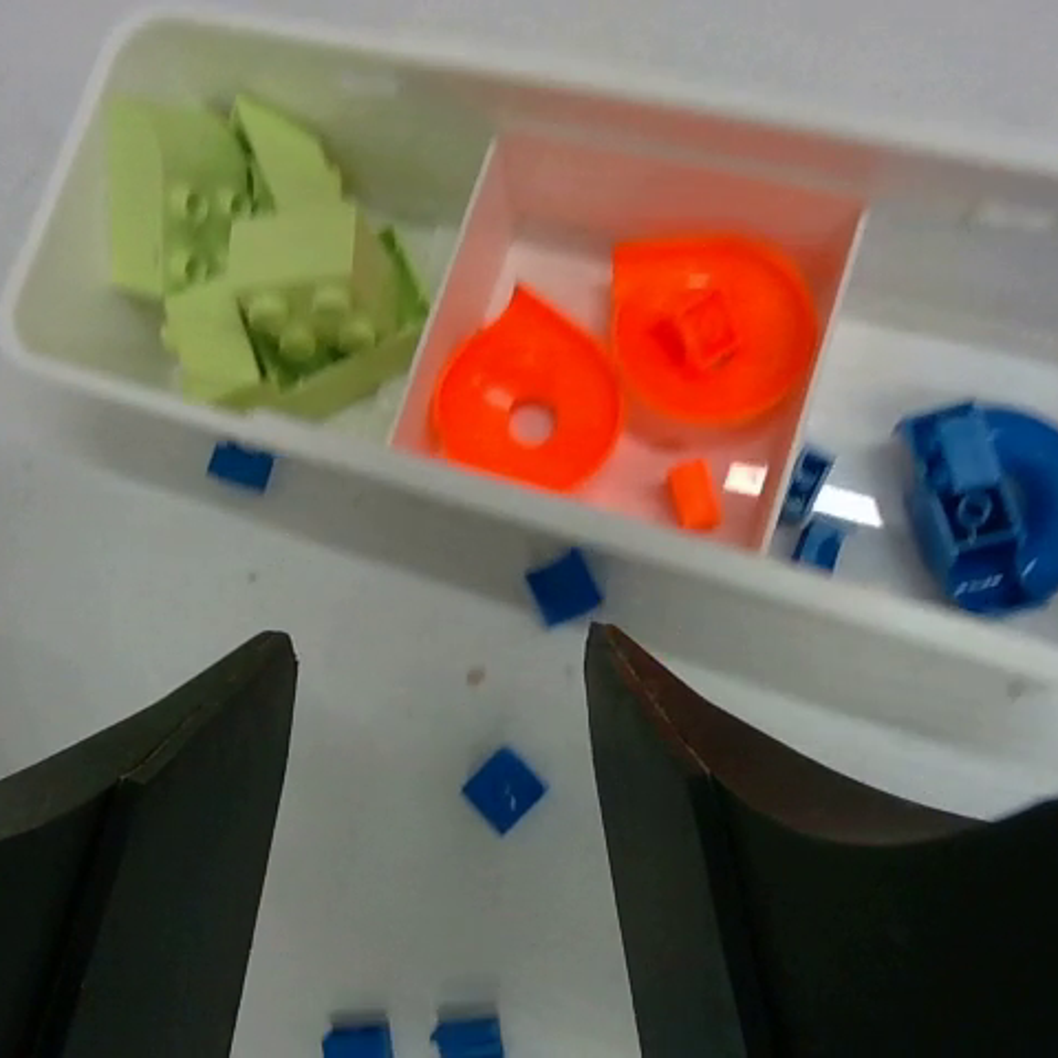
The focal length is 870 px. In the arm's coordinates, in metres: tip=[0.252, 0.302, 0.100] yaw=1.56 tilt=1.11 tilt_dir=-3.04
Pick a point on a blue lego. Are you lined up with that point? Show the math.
Blue lego: pixel (505, 787)
Going straight down, the gripper lands at: (521, 675)
Offset right in the image ~ -0.004 m
Offset up in the image ~ -0.028 m
Image right, in the arm's axes = (cos(yaw), sin(yaw)) = (cos(1.56), sin(1.56)) = (0.011, 1.000)
Image up, in the arm's axes = (-sin(yaw), cos(yaw)) = (-1.000, 0.011)
Move = offset right * image right + offset up * image up = -0.004 * (0.011, 1.000) + (-0.028) * (-1.000, 0.011) = (0.028, -0.004) m
New position = tip + move = (0.252, 0.302) + (0.028, -0.004) = (0.280, 0.298) m
Distance to move = sqrt(0.028**2 + (-0.004)**2) = 0.028 m
Lined up (within 0.02 m)? 0.028 >= 0.02, so no
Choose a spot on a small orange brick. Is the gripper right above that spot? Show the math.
Small orange brick: pixel (688, 479)
Going straight down, the gripper lands at: (521, 675)
Offset right in the image ~ 0.046 m
Offset up in the image ~ 0.044 m
Image right, in the arm's axes = (cos(yaw), sin(yaw)) = (cos(1.56), sin(1.56)) = (0.011, 1.000)
Image up, in the arm's axes = (-sin(yaw), cos(yaw)) = (-1.000, 0.011)
Move = offset right * image right + offset up * image up = 0.046 * (0.011, 1.000) + 0.044 * (-1.000, 0.011) = (-0.043, 0.046) m
New position = tip + move = (0.252, 0.302) + (-0.043, 0.046) = (0.209, 0.348) m
Distance to move = sqrt((-0.043)**2 + 0.046**2) = 0.063 m
Lined up (within 0.02 m)? 0.063 >= 0.02, so no
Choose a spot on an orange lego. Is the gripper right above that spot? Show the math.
Orange lego: pixel (536, 362)
Going straight down, the gripper lands at: (521, 675)
Offset right in the image ~ 0.010 m
Offset up in the image ~ 0.076 m
Image right, in the arm's axes = (cos(yaw), sin(yaw)) = (cos(1.56), sin(1.56)) = (0.011, 1.000)
Image up, in the arm's axes = (-sin(yaw), cos(yaw)) = (-1.000, 0.011)
Move = offset right * image right + offset up * image up = 0.010 * (0.011, 1.000) + 0.076 * (-1.000, 0.011) = (-0.076, 0.011) m
New position = tip + move = (0.252, 0.302) + (-0.076, 0.011) = (0.176, 0.313) m
Distance to move = sqrt((-0.076)**2 + 0.011**2) = 0.077 m
Lined up (within 0.02 m)? 0.077 >= 0.02, so no
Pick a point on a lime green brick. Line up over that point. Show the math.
Lime green brick: pixel (179, 170)
Going straight down, the gripper lands at: (521, 675)
Offset right in the image ~ -0.075 m
Offset up in the image ~ 0.126 m
Image right, in the arm's axes = (cos(yaw), sin(yaw)) = (cos(1.56), sin(1.56)) = (0.011, 1.000)
Image up, in the arm's axes = (-sin(yaw), cos(yaw)) = (-1.000, 0.011)
Move = offset right * image right + offset up * image up = -0.075 * (0.011, 1.000) + 0.126 * (-1.000, 0.011) = (-0.127, -0.074) m
New position = tip + move = (0.252, 0.302) + (-0.127, -0.074) = (0.125, 0.228) m
Distance to move = sqrt((-0.127)**2 + (-0.074)**2) = 0.147 m
Lined up already (within 0.02 m)? 0.147 >= 0.02, so no
